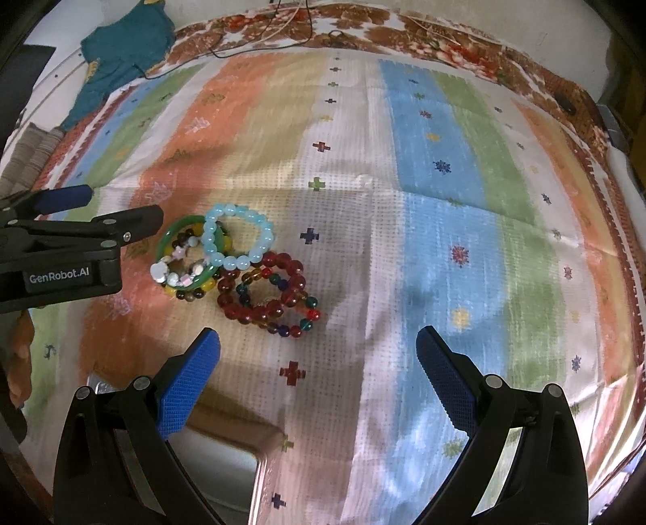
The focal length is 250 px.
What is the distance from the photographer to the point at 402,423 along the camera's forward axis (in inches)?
6.02

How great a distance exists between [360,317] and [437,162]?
0.205 meters

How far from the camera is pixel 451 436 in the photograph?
0.146 m

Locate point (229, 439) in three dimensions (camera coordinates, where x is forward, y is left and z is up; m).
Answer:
(0.101, 0.049, -0.093)

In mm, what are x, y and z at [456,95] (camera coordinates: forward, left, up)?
(333, -248, 313)

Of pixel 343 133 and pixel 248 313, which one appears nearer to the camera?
pixel 248 313

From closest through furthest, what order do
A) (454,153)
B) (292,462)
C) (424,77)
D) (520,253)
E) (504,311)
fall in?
1. (292,462)
2. (504,311)
3. (520,253)
4. (454,153)
5. (424,77)

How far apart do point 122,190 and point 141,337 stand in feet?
0.666

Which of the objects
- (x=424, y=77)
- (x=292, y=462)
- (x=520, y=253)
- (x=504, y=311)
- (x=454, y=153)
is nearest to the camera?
(x=292, y=462)

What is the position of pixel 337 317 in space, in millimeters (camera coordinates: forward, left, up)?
(188, -12, -41)

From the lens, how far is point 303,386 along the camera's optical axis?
0.171 metres

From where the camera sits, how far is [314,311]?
0.616ft

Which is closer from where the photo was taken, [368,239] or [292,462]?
[292,462]

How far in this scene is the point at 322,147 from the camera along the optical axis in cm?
25.6

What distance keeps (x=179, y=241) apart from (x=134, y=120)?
349mm

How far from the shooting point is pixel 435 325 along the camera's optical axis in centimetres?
18.7

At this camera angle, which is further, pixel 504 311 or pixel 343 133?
pixel 343 133

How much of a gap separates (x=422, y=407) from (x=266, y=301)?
0.501ft

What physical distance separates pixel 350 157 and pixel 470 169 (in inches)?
6.07

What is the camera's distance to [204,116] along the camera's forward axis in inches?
11.59

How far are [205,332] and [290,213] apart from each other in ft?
0.490

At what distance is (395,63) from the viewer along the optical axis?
1.224 ft

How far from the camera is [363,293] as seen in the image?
0.196 metres
